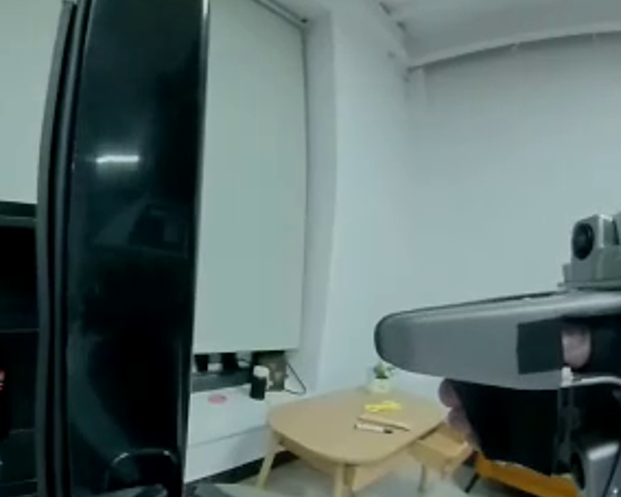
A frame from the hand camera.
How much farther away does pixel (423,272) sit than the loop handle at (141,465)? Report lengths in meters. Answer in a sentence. Subtracting the depth of the loop handle at (141,465) from that of pixel (423,272) gives 2.54 m.
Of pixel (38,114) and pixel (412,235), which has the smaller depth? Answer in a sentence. Out of pixel (38,114) and pixel (412,235), closest to the camera is pixel (38,114).
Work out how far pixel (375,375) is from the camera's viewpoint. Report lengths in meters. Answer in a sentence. Pixel (375,375) is at a depth of 1.70 m.
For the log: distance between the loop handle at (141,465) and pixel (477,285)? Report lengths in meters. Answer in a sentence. The loop handle at (141,465) and pixel (477,285) sit about 2.68 m from each other.
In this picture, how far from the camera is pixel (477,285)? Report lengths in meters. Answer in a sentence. The camera sees pixel (477,285) at a depth of 2.45 m.
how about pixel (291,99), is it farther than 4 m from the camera No
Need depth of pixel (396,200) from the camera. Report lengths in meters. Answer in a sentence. Along the camera's viewing axis, pixel (396,200) is 2.42 m out.
